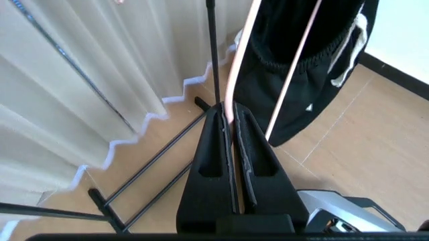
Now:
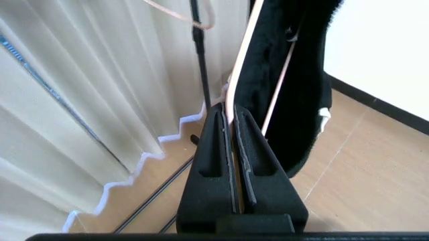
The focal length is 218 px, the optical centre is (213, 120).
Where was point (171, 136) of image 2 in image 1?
[175, 97]
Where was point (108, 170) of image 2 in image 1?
[115, 129]
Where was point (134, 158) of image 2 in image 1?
[139, 118]
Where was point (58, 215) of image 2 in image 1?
[68, 168]
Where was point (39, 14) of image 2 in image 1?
out of view
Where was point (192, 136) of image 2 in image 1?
[196, 98]
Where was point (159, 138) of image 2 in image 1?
[163, 100]
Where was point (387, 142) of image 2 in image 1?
[389, 108]
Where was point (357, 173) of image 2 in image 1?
[356, 137]
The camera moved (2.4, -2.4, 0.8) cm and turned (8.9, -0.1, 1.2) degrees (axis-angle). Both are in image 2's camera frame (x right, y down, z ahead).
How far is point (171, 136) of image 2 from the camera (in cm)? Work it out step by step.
In image 1: (175, 97)
Lens distortion: small
Without the rotation = (175, 97) rotated by (-8.9, 0.1, -1.2) degrees = (175, 132)
Shift in x = 175 - 171 = 4 px, too small to triangulate
Depth by eye: about 131.9 cm
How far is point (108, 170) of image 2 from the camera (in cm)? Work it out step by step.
In image 1: (115, 129)
Lens distortion: small
Without the rotation = (115, 129) rotated by (-8.9, 0.1, -1.2) degrees = (114, 166)
Shift in x = 114 - 108 = 6 px, too small to triangulate
Depth by eye: about 107.7 cm
